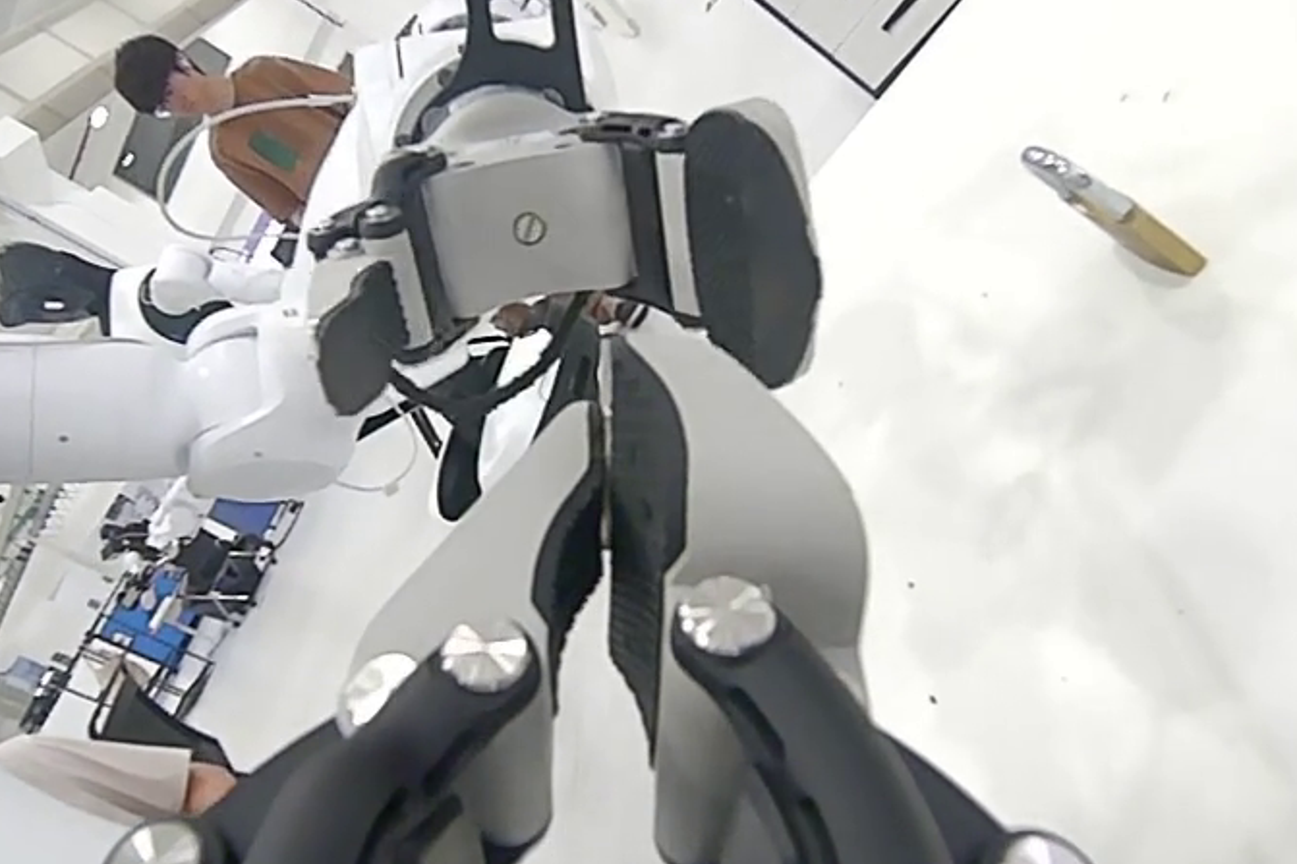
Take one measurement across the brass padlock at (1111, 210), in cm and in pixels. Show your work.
Physical size ≈ 6.9 cm
Endpoints: (1027, 145), (1195, 275)
Size in the image = √((1195 − 1027)² + (275 − 145)²) = 212 px
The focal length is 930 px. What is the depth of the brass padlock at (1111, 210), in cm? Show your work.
Depth = focal length × physical size ÷ size in the image = 930 × 6.9 ÷ 212 = 30.3 cm
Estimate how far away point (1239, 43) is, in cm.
33.0
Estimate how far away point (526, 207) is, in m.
0.23
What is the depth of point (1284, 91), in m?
0.30
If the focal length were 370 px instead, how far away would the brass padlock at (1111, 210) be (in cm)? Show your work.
Depth = focal length × physical size ÷ size in the image = 370 × 6.9 ÷ 212 = 12.0 cm
